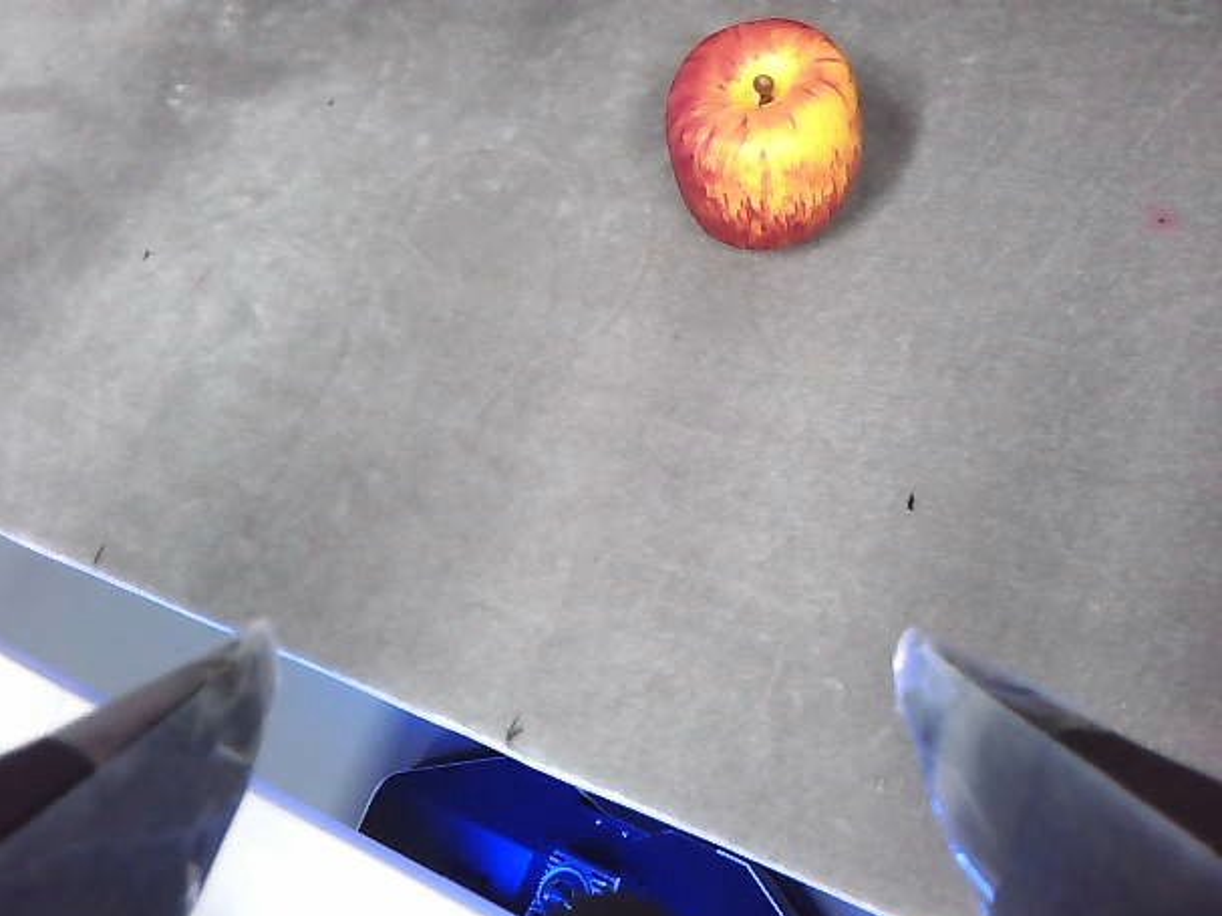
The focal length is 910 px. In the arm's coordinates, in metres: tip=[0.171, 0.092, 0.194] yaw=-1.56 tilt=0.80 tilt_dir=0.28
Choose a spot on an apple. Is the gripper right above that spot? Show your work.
Apple: pixel (764, 129)
Where the gripper would land: (741, 771)
Offset right in the picture ~ 0.027 m
Offset up in the picture ~ 0.198 m
Picture right, in the arm's axes = (cos(yaw), sin(yaw)) = (cos(-1.56), sin(-1.56)) = (0.011, -1.000)
Picture up, in the arm's axes = (-sin(yaw), cos(yaw)) = (1.000, 0.011)
Move = offset right * picture right + offset up * picture up = 0.027 * (0.011, -1.000) + 0.198 * (1.000, 0.011) = (0.198, -0.025) m
New position = tip + move = (0.171, 0.092) + (0.198, -0.025) = (0.369, 0.067) m
Distance to move = sqrt(0.198**2 + (-0.025)**2) = 0.200 m
Lined up (within 0.02 m)? 0.200 >= 0.02, so no
